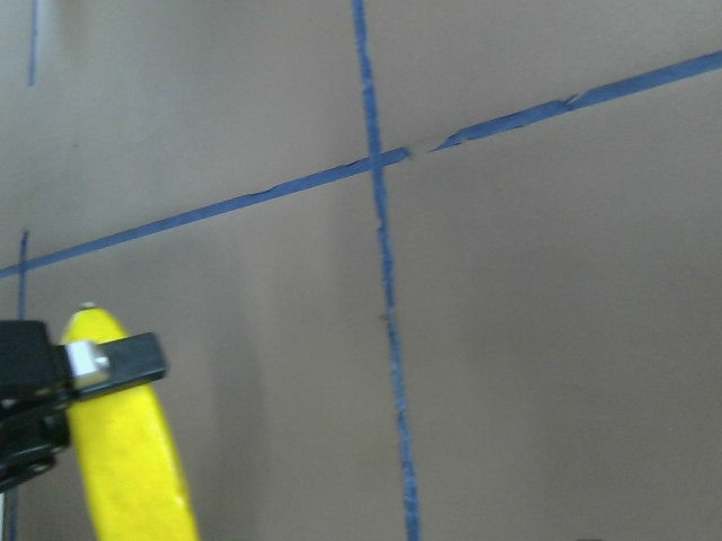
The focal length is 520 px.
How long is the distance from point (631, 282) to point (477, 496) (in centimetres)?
15.1

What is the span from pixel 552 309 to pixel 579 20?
17.9cm

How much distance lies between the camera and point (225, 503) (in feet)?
1.262

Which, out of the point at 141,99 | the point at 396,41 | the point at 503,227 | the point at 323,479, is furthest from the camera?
the point at 141,99

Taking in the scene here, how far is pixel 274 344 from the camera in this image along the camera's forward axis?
385mm

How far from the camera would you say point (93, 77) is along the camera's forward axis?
0.529 metres

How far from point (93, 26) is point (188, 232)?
281mm

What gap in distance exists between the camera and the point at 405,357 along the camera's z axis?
339 mm

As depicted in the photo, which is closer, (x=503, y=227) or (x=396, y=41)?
(x=503, y=227)

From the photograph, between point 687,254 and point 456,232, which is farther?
point 456,232

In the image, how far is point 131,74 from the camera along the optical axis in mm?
502

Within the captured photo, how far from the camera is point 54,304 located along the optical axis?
19.80 inches

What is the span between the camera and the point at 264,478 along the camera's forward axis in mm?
373

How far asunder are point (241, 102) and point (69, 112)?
23.0cm

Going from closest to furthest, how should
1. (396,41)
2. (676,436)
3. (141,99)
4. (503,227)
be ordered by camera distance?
(676,436)
(503,227)
(396,41)
(141,99)

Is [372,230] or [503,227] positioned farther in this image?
[372,230]

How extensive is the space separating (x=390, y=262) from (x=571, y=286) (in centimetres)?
11.5

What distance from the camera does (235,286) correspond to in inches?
16.11

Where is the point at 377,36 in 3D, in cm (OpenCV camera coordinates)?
(1.1, -17.1, 38.4)

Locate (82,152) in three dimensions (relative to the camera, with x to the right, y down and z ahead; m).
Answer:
(-0.278, -0.115, 0.518)

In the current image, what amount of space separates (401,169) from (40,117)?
435mm

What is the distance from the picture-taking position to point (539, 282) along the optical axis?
1.014 ft

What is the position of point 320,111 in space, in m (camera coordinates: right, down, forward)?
(-0.032, -0.120, 0.397)
